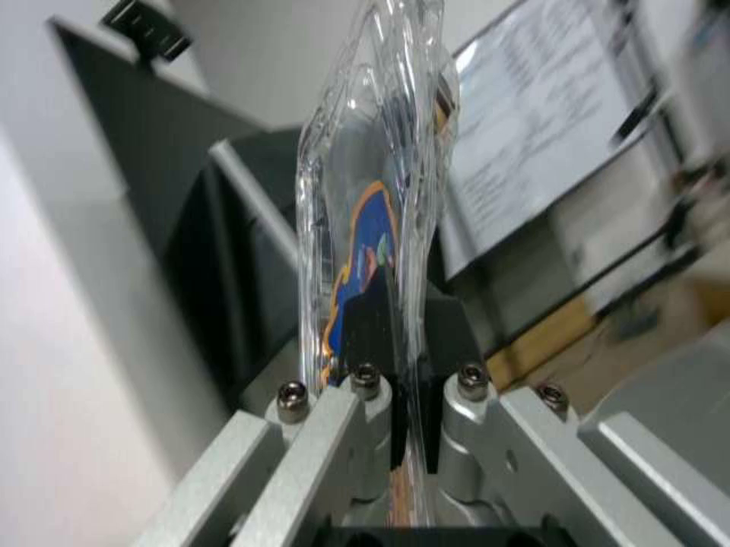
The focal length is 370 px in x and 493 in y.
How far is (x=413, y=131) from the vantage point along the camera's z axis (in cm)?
12.6

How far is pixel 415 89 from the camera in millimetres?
127

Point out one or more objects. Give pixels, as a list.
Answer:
- takeout container [373,190]
